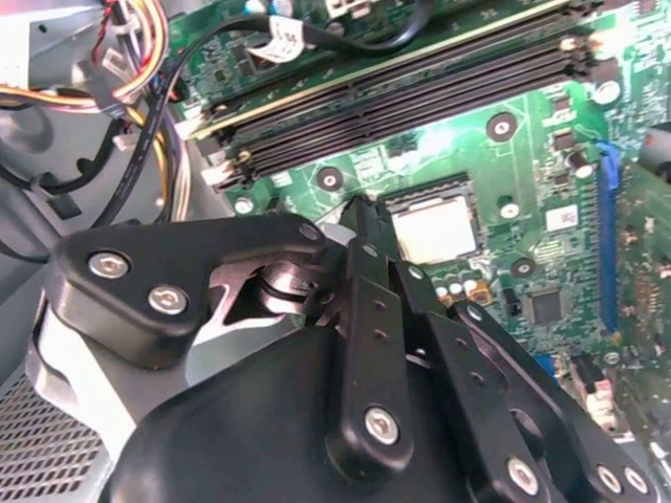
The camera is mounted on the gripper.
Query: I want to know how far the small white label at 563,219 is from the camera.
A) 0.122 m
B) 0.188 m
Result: B)
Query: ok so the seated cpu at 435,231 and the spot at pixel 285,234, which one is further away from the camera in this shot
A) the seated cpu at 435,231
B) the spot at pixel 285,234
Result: A)
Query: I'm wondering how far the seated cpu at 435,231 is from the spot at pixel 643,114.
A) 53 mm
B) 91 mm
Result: B)
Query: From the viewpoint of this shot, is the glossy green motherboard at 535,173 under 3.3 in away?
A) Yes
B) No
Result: B)
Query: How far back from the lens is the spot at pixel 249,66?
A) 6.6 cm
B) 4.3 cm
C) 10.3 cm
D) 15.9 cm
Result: D)
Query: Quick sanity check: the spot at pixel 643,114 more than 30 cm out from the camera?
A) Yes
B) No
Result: B)
